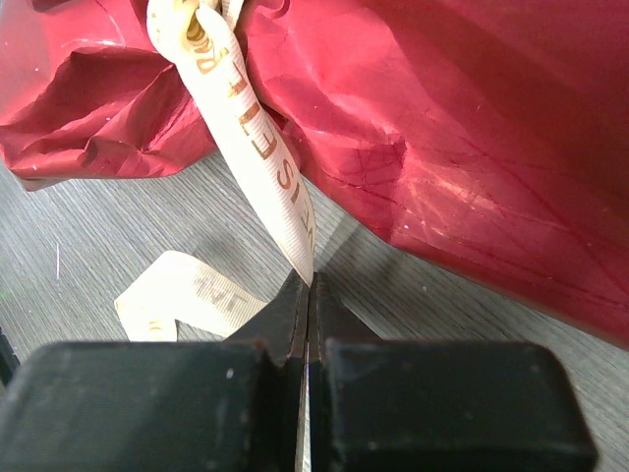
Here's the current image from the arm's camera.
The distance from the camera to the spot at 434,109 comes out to 79 mm.
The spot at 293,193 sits 112 mm from the camera.
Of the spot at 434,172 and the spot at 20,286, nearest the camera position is the spot at 434,172.
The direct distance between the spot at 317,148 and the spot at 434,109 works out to 31 mm.
